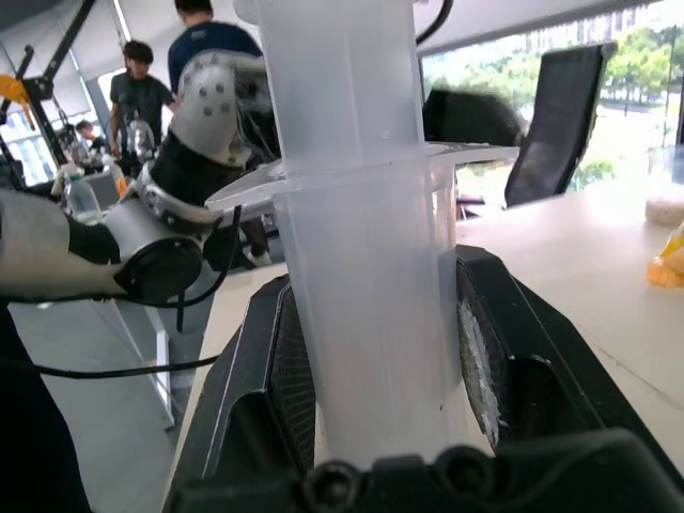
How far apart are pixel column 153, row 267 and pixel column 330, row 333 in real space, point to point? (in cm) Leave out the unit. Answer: 26.7
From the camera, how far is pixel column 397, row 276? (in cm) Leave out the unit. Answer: 7.5
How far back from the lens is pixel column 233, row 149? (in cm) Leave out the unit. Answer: 28.7
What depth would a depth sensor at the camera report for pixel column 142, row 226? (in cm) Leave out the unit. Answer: 31.0
